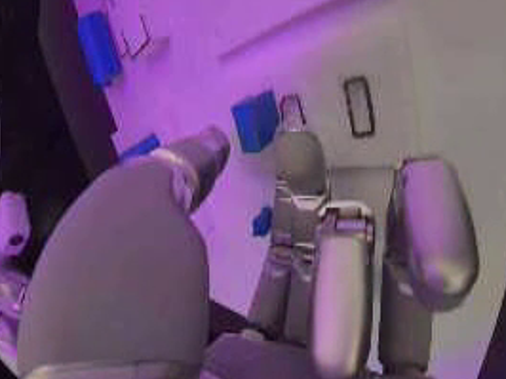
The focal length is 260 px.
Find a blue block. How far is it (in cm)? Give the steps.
Pixel: (96, 37)
Opposite edges: (87, 14), (110, 83)
Size in pixels = √((110 − 87)² + (83 − 14)²) = 73 px
Physical size ≈ 6.3 cm
Distance from the camera = focal length × physical size ÷ size in pixels = 260 × 6.3 ÷ 73 = 22.4 cm
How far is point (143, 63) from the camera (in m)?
0.217
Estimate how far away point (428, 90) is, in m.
0.091
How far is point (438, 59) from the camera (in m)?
0.083
